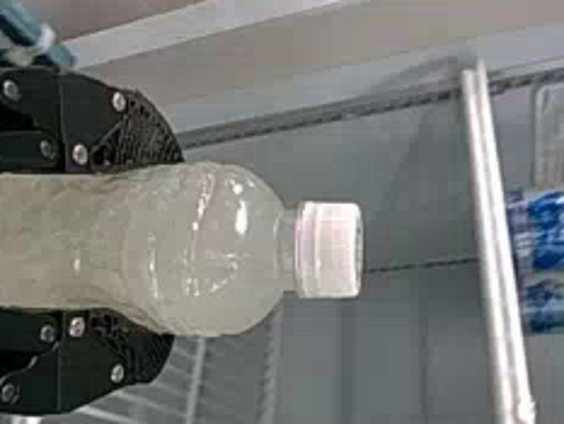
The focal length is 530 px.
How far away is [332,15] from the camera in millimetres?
333

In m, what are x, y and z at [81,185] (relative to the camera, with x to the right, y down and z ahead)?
(-0.052, -0.007, 0.145)

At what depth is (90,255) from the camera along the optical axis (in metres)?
0.14

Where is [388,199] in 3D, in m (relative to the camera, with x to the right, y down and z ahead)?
(0.104, -0.012, 0.501)

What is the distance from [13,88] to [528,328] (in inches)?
15.86

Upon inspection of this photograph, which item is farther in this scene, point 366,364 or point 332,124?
point 366,364

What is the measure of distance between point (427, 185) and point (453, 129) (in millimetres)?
80

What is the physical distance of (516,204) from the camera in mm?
296

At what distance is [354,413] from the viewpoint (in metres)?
0.60

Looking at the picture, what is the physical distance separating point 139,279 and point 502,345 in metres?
0.17

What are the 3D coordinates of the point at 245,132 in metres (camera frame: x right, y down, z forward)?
(-0.027, -0.064, 0.436)

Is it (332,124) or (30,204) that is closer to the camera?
(30,204)

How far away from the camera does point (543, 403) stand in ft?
1.70

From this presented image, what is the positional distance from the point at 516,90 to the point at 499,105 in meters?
0.02

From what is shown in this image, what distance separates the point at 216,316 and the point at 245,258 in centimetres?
1.8

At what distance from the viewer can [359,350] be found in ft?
2.06

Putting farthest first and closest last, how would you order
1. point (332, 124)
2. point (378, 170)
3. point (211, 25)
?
point (378, 170) > point (332, 124) > point (211, 25)

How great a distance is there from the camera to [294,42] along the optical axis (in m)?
0.35

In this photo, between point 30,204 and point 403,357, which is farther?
point 403,357

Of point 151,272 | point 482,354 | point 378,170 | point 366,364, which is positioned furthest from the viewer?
point 366,364

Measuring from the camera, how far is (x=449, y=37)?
1.096 feet

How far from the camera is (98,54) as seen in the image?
39.4 centimetres

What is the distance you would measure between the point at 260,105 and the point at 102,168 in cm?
26.9
